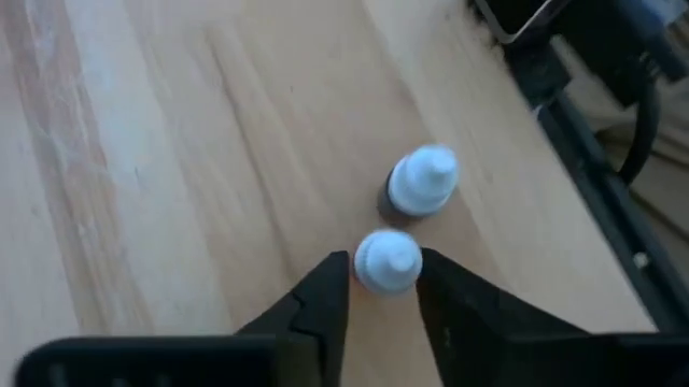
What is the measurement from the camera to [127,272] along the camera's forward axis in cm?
11.5

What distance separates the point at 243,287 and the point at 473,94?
0.111m

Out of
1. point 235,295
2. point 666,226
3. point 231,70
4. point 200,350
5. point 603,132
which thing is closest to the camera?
point 200,350

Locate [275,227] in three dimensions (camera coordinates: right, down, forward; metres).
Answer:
(-0.025, 0.010, 0.120)

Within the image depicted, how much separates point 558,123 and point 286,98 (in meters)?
0.111

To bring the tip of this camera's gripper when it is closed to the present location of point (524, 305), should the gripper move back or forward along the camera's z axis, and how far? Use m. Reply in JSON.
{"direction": "back", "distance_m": 0.041}

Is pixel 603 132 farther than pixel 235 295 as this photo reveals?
Yes

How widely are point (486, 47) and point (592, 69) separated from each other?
3.9 cm

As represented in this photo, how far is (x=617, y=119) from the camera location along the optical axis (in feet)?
1.408

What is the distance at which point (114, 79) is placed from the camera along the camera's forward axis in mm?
133

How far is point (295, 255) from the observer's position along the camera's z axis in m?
0.118

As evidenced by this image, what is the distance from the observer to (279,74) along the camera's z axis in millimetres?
136

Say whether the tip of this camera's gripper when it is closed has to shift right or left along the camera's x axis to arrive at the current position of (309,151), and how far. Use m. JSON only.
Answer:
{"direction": "left", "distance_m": 0.024}

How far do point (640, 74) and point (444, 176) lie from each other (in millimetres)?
85

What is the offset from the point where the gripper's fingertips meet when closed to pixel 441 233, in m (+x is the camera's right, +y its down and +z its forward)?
(0.023, -0.006, 0.013)

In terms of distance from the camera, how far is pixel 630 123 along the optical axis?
1.414 feet

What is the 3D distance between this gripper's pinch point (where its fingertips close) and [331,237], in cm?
2.0

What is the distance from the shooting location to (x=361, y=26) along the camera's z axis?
14.2 cm

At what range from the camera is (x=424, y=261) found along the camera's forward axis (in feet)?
0.317

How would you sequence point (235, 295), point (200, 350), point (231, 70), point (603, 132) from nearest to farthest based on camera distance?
1. point (200, 350)
2. point (235, 295)
3. point (231, 70)
4. point (603, 132)

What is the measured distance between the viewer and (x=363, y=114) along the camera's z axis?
0.132 m

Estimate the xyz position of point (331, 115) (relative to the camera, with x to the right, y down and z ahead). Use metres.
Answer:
(-0.006, -0.031, 0.132)

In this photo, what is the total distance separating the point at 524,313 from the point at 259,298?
8.0cm

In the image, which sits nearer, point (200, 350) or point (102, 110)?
point (200, 350)

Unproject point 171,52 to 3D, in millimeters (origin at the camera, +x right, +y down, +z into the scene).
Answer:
(-70, -57, 137)

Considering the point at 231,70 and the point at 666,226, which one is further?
the point at 666,226
